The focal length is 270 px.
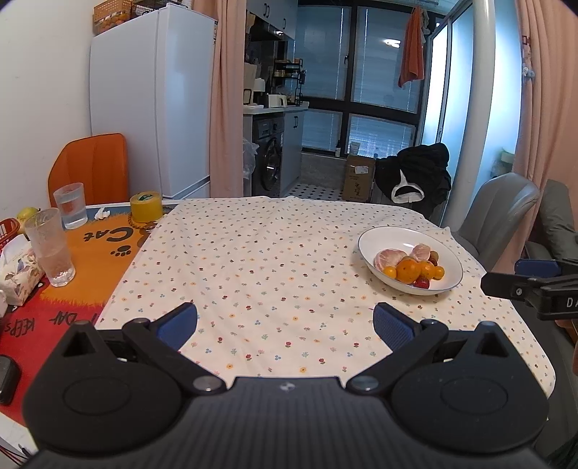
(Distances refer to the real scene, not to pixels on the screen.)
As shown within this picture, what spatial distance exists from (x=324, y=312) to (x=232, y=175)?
1.22 m

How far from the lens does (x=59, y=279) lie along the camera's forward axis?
13.57 inches

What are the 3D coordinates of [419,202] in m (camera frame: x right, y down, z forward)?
(0.708, -0.205, 1.297)

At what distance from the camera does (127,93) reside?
0.88 meters

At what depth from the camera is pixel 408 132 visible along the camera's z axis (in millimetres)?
2537

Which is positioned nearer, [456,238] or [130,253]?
[130,253]

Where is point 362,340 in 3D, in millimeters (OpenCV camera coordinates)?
(101, 131, 327)

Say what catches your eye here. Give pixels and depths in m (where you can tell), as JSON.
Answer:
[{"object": "grey chair", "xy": [498, 213], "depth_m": 0.979}, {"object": "orange chair", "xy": [90, 167], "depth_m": 0.942}, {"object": "tissue pack", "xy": [18, 276]}, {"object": "white plate", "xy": [375, 236], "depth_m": 0.512}, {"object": "flowered tablecloth", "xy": [271, 260], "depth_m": 0.473}, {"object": "yellow tape roll", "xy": [145, 206], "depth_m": 0.554}]

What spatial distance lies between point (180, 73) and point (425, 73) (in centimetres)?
238.8

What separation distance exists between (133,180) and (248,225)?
0.82 metres

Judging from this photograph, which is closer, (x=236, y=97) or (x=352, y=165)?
(x=236, y=97)

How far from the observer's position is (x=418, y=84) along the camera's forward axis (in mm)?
2220

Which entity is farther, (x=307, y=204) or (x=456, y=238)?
(x=456, y=238)

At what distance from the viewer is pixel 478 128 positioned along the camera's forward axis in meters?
1.05

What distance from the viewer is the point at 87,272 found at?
39.4 centimetres

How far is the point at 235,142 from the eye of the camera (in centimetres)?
137.0

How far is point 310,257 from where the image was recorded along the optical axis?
49.2 cm

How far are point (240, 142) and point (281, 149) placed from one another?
0.90 metres
